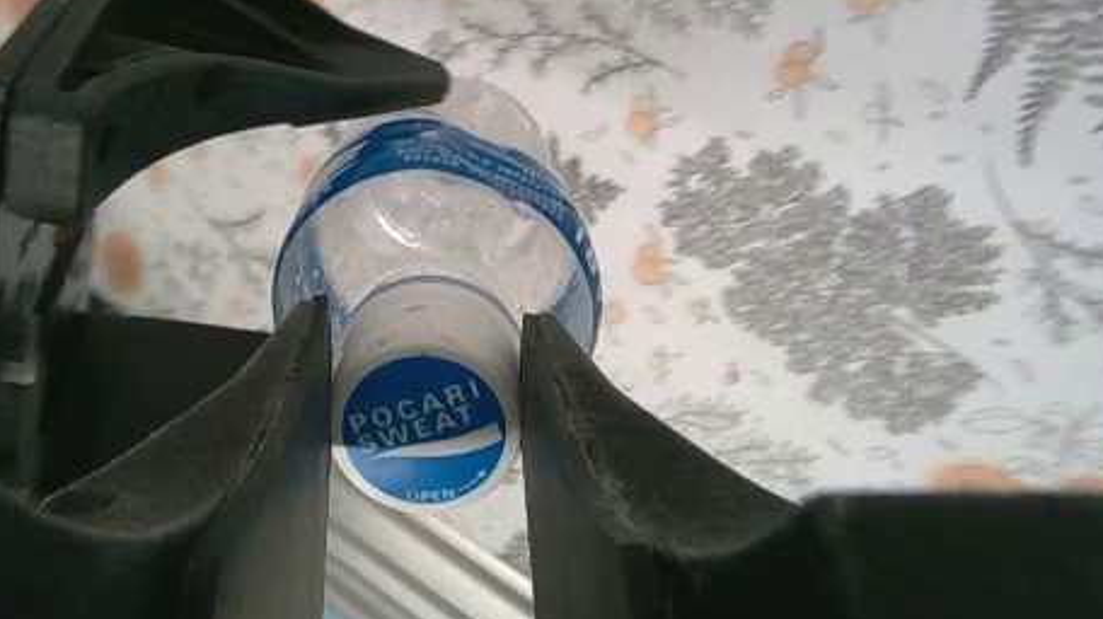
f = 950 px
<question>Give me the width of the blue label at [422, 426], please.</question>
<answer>About 24 mm</answer>
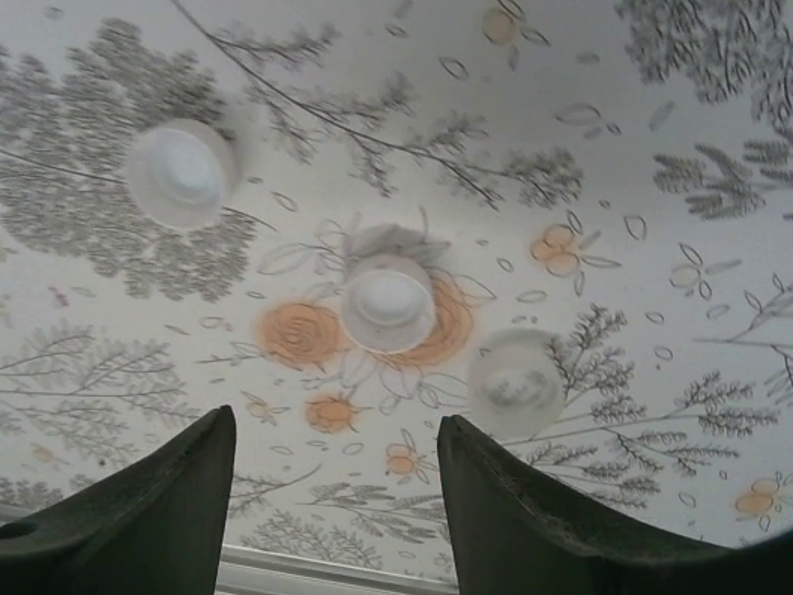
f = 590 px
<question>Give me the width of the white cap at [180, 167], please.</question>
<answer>About 33 mm</answer>
